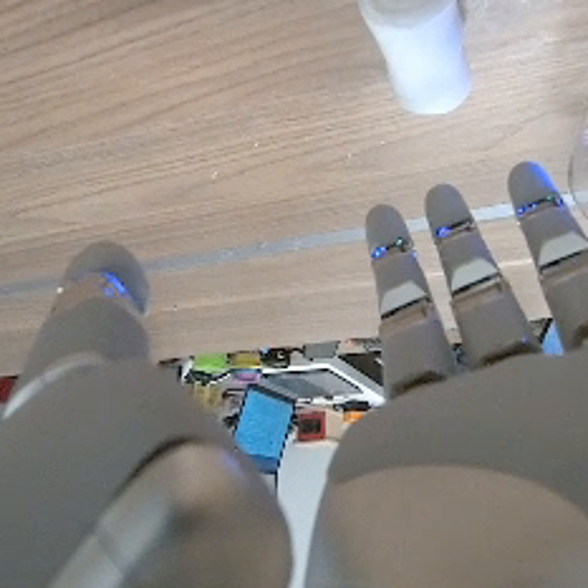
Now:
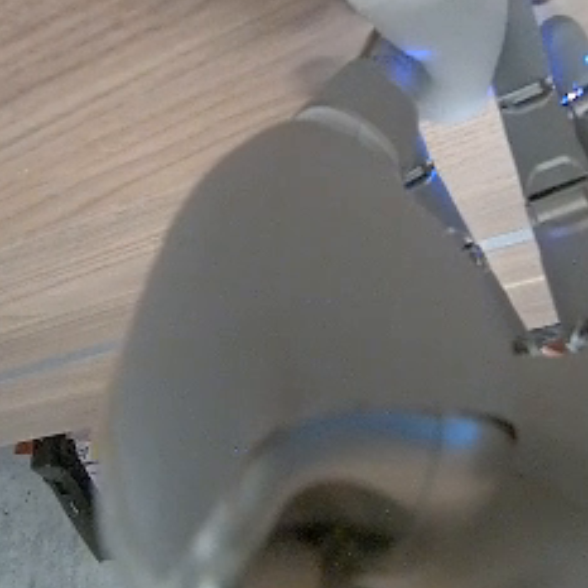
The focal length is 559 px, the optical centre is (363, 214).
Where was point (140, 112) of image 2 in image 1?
[210, 40]
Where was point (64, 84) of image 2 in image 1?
[162, 7]
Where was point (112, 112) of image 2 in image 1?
[190, 36]
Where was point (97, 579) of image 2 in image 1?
hidden
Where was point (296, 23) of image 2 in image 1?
out of view
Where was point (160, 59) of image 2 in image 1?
out of view
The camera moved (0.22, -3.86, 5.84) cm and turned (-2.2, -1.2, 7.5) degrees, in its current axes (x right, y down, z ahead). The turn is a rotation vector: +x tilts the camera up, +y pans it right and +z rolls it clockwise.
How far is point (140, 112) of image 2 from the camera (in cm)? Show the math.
Same point in image 1: (210, 40)
Lens distortion: small, but non-square pixels can throw off triangulation
Depth by eye ≈ 17.9 cm
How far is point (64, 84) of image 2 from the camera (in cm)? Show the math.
Same point in image 1: (162, 7)
Lens distortion: small, but non-square pixels can throw off triangulation
Depth by eye ≈ 16.3 cm
